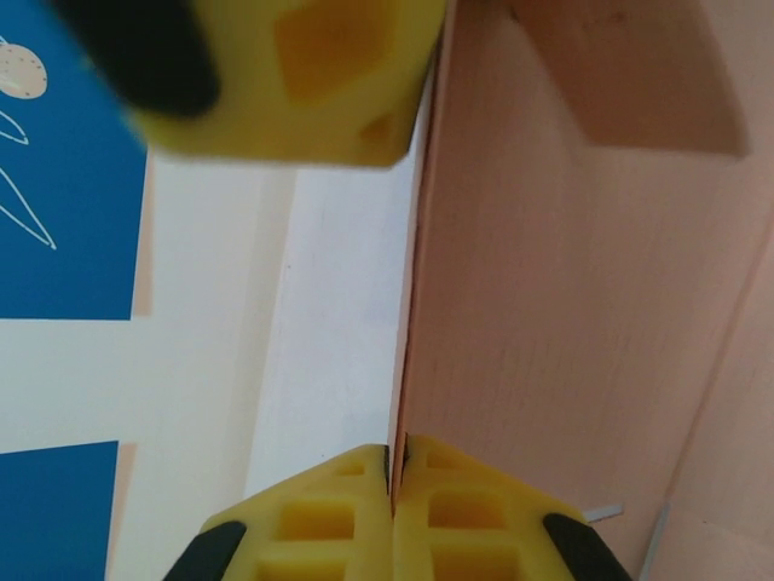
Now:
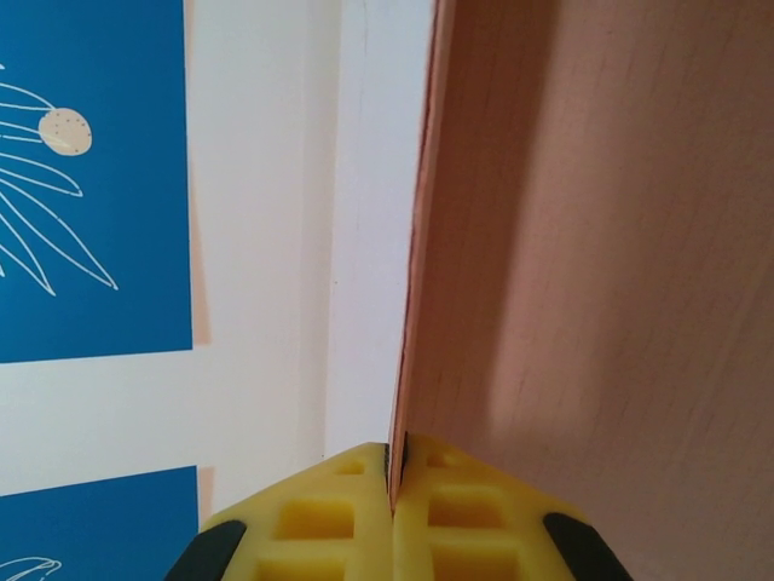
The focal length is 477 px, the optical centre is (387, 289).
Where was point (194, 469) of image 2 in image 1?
[115, 444]
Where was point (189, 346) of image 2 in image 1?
[126, 317]
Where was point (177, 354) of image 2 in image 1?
[112, 323]
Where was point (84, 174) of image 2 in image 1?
[33, 121]
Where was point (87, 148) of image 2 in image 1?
[40, 93]
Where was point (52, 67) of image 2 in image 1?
out of view
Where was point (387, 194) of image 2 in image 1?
[364, 192]
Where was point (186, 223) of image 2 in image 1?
[141, 190]
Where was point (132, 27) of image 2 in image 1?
out of view
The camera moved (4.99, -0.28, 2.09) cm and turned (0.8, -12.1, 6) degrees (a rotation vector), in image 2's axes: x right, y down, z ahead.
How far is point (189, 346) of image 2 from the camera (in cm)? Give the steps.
Match in image 1: (126, 317)
Lens distortion: small
Corrected for the turn = (126, 317) rotated by (-0.8, 12.1, -6) degrees = (249, 341)
Shift in x = 249 - 189 = 60 px
Pixels from centre = 249 - 387 = -138 px
Depth = (focal length × move right - pixels from centre × move ahead) / shift = (477 × 4.99 - (-138) × 2.09) / 60 = (2380.23 - (-288.42)) / 60 = 2668.65 / 60 = 44.5 cm
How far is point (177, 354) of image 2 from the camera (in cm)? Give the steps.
Match in image 1: (112, 323)
Lens distortion: small
Corrected for the turn = (112, 323) rotated by (-0.8, 12.1, -6) degrees = (238, 347)
Shift in x = 238 - 177 = 61 px
Pixels from centre = 238 - 387 = -149 px
Depth = (focal length × move right - pixels from centre × move ahead) / shift = (477 × 4.99 - (-149) × 2.09) / 61 = (2380.23 - (-311.41)) / 61 = 2691.64 / 61 = 44.1 cm
